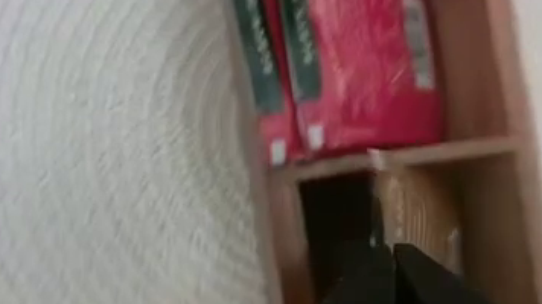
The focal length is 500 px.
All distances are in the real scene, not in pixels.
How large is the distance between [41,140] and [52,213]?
0.070 feet

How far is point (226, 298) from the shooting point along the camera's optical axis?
0.490 feet

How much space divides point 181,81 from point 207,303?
0.069 meters

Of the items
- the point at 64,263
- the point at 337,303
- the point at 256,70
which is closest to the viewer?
the point at 337,303

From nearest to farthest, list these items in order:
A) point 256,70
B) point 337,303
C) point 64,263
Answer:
point 337,303 → point 256,70 → point 64,263

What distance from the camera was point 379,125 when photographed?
0.415 ft

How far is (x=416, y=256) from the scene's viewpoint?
93 mm

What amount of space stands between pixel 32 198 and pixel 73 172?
0.042ft

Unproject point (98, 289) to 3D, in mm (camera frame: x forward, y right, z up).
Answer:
(146, -48, -39)

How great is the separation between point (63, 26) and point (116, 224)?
0.062 metres

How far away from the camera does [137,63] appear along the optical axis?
161 millimetres

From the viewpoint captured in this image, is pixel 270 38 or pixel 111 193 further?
pixel 111 193

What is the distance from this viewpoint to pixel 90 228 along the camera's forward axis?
0.149 m

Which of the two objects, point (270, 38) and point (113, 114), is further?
point (113, 114)

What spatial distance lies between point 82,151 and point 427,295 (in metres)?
0.114

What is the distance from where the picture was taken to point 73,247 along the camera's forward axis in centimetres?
14.8

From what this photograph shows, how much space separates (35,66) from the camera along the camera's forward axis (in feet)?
0.518

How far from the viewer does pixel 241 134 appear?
0.162 metres

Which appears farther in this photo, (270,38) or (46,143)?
(46,143)

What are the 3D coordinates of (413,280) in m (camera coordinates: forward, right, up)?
(0.081, 0.024, -0.022)

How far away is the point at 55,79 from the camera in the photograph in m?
0.158

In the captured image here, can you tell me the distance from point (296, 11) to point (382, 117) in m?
0.034

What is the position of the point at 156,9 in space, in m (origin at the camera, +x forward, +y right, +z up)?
(0.165, -0.035, 0.045)
